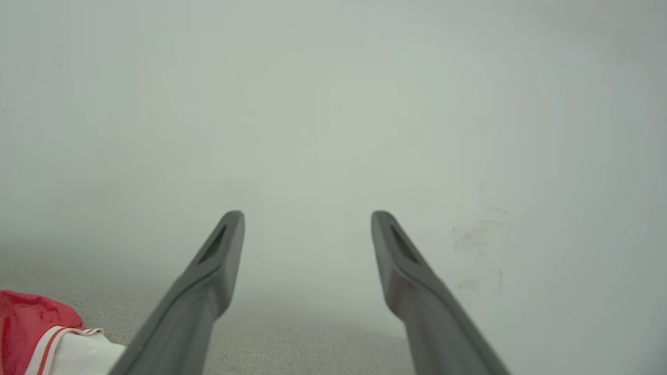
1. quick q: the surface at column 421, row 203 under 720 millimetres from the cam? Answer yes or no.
Yes
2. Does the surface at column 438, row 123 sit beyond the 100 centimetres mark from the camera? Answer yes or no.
No
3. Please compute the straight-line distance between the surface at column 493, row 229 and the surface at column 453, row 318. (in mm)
553
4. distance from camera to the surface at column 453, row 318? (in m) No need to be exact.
0.07
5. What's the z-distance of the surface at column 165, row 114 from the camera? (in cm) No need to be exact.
49
